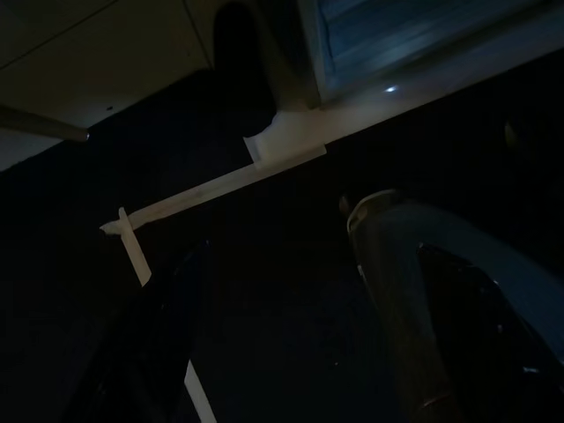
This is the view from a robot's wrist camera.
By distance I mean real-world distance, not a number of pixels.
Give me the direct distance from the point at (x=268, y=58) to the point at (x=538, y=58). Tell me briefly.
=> approx 38.5 cm
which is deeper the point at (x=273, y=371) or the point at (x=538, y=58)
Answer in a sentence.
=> My answer is the point at (x=273, y=371).
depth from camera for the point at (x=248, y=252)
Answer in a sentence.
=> I'd say 59.3 cm.
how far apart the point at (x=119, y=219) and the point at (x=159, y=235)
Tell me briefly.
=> Looks like 8.1 cm.
